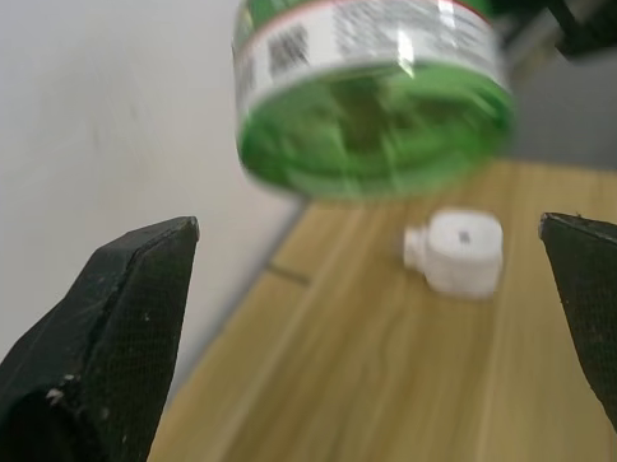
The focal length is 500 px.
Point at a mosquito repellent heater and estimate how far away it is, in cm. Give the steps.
Position in the image: (458, 253)
Edges: (401, 246), (502, 258)
Span in the image = sqrt((502 - 401)^2 + (258 - 246)^2) = 102 px
Real span ≈ 7.5 cm
Distance = focal length * real span / span in the image = 500 * 7.5 / 102 = 36.8 cm
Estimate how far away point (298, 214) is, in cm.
49.1
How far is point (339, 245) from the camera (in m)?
0.451
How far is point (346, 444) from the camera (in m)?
0.291
